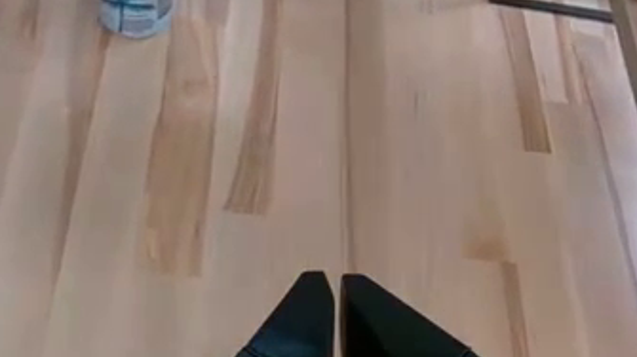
For this image, determine the depth of the spot at (x=430, y=278).
0.423 m
What's the camera's distance to the spot at (x=223, y=209)?
0.417 m
How far from the camera would you say the spot at (x=367, y=92) is?
0.491 m
Can you tell if the spot at (x=392, y=118) is closer to the camera than the spot at (x=44, y=287)?
no
What distance separates the spot at (x=232, y=202) from the spot at (x=430, y=278)?
0.145 m
How far off is the spot at (x=232, y=202) from whoever took this picture?
0.421 m
